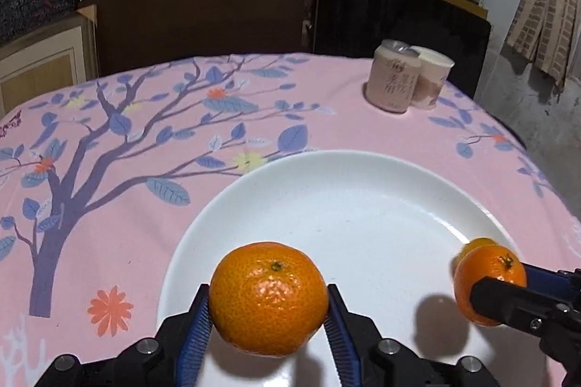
Comparing the mandarin and the plate, the smaller distance from the camera belongs to the mandarin.
From the image, the width of the mandarin is estimated at 45 millimetres.
The mandarin seen at (268, 299) and the plate seen at (364, 175) sit about 157 millimetres from each other.
